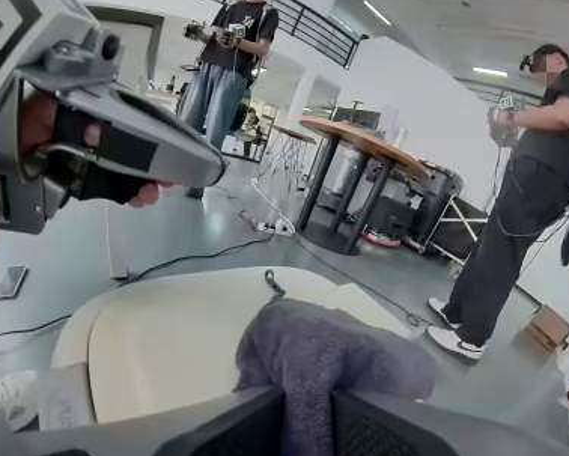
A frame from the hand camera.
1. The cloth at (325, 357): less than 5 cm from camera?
no
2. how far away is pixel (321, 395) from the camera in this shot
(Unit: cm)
8.5 cm.
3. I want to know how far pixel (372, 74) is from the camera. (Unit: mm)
I'd estimate 4230 mm.
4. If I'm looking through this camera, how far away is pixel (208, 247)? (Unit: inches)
Close to 42.4 in.
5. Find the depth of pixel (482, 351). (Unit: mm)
Approximately 753 mm.
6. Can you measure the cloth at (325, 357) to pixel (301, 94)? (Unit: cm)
approx 587.7 cm
